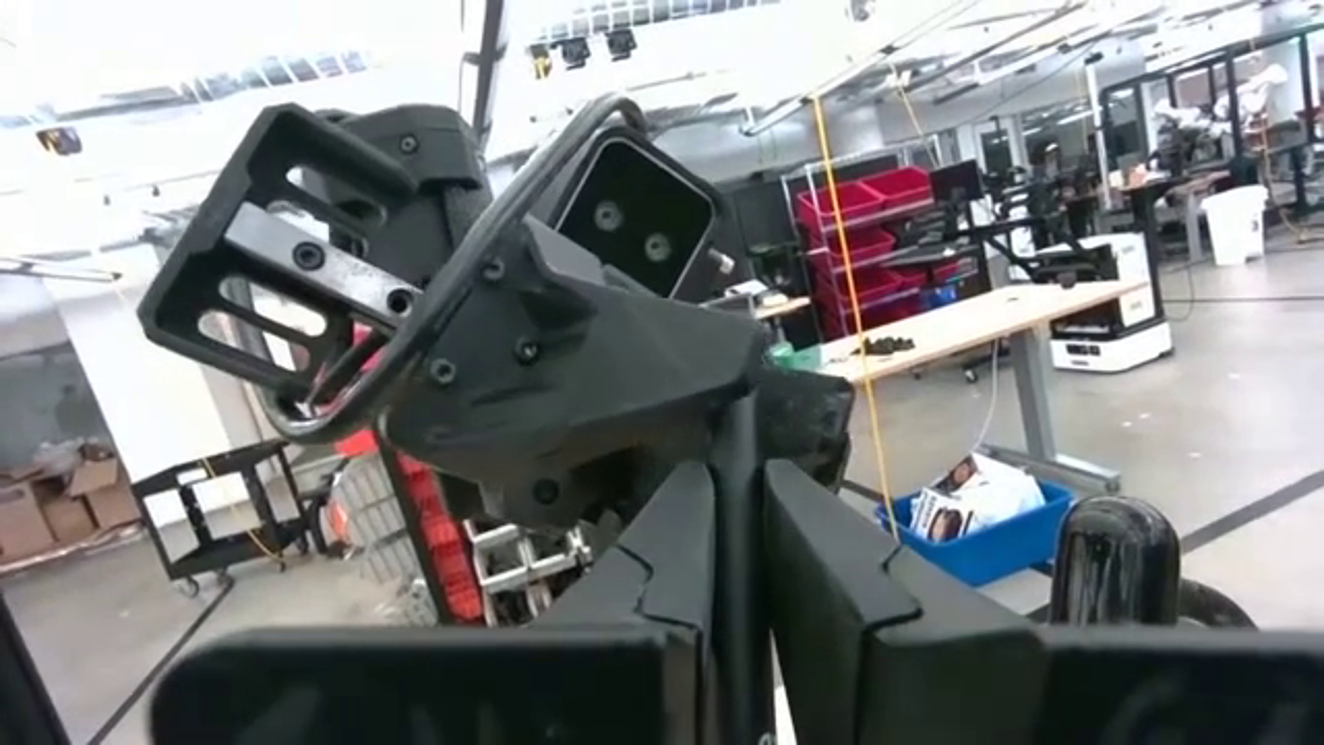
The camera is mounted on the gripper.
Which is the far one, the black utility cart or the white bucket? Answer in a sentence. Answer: My answer is the white bucket.
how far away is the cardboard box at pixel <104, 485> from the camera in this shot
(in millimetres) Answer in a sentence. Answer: It's 4559 mm away.
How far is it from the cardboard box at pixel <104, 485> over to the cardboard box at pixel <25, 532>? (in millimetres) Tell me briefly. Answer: approx 561 mm
